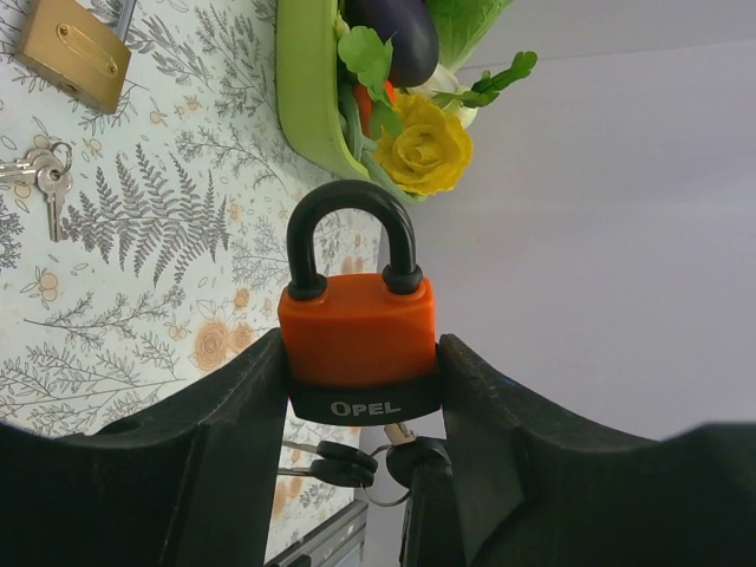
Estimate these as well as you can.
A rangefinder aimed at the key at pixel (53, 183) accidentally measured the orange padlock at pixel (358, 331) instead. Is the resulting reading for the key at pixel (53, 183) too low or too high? too low
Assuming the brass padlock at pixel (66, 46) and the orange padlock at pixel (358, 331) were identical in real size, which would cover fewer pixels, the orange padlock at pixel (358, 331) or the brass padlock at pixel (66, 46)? the brass padlock
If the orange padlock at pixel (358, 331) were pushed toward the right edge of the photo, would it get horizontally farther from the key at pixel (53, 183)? yes
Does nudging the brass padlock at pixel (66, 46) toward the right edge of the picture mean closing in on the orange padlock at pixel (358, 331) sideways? yes
